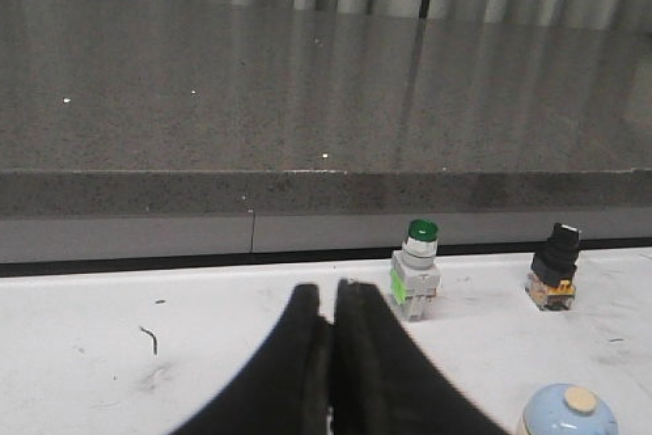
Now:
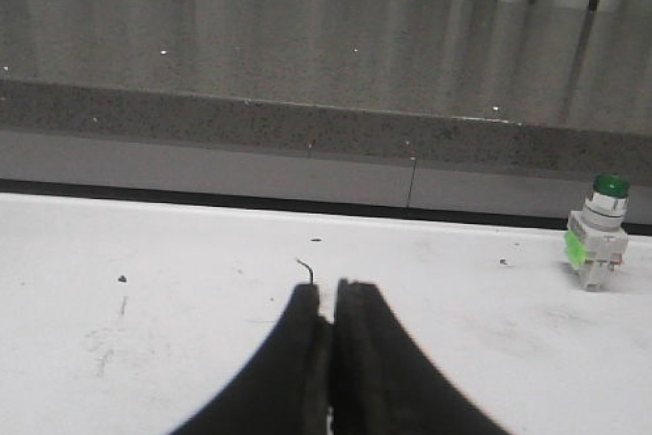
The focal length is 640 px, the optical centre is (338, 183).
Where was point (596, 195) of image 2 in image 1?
[410, 240]
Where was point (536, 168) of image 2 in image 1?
[364, 208]
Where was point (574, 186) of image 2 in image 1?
[398, 218]
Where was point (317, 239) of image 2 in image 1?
[161, 300]
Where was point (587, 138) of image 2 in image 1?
[405, 179]
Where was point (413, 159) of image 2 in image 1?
[250, 211]
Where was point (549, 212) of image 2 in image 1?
[379, 242]
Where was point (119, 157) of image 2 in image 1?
out of view
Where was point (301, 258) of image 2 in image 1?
[145, 326]
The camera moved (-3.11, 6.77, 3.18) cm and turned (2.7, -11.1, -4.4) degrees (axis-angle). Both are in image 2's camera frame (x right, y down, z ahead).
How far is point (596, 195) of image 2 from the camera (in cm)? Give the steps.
In image 1: (410, 240)
Lens distortion: small
Without the rotation = (410, 240) rotated by (-2.7, 11.1, 4.4) degrees = (535, 284)
Parallax in y = 284 - 195 = 89 px
Pixels from centre = 284 - 183 = 101 px
Depth = (focal length * move down - pixels from centre * move ahead) / parallax = (640 * 6.77 - 101 * 3.18) / 89 = (4332.8 - 321.18) / 89 = 4011.62 / 89 = 45.1 cm
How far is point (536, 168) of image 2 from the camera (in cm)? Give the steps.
In image 1: (364, 208)
Lens distortion: small
Without the rotation = (364, 208) rotated by (-2.7, 11.1, 4.4) degrees = (488, 246)
Parallax in y = 246 - 168 = 78 px
Pixels from centre = 246 - 183 = 63 px
Depth = (focal length * move down - pixels from centre * move ahead) / parallax = (640 * 6.77 - 63 * 3.18) / 78 = (4332.8 - 200.34) / 78 = 4132.46 / 78 = 53.0 cm
